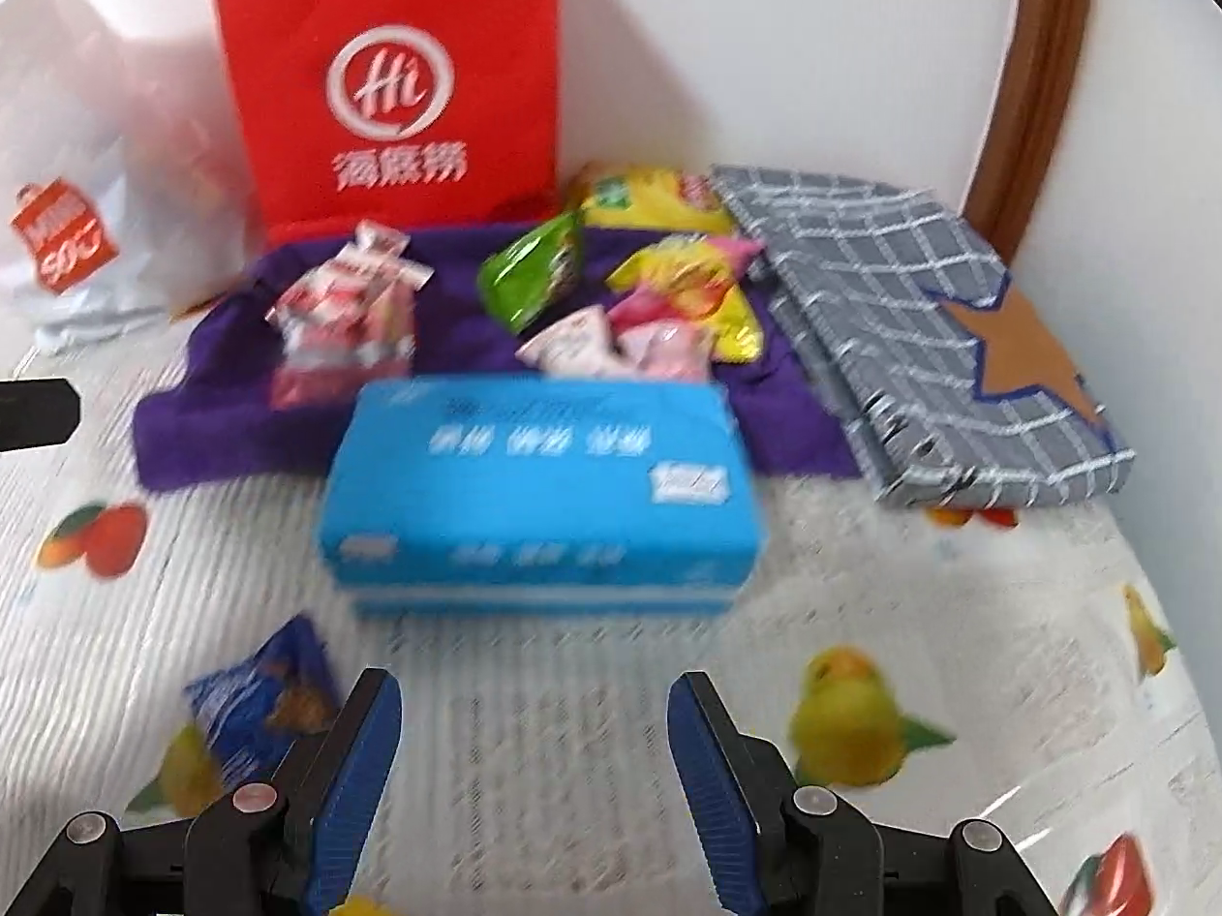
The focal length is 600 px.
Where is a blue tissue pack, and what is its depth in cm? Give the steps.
Position in the image: (525, 495)
Opposite edges: (326, 495), (752, 495)
Size in the image = 752 - 326 = 426 px
Physical size ≈ 15.1 cm
Distance = focal length × physical size / size in the image = 600 × 15.1 / 426 = 21.3 cm
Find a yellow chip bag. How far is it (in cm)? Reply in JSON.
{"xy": [687, 276], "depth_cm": 30.1}
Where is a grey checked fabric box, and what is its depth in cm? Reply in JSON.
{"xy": [870, 262], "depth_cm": 38.0}
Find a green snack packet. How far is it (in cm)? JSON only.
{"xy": [535, 272], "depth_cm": 33.7}
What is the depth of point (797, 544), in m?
0.26
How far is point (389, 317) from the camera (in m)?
0.27
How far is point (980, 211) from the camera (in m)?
0.43
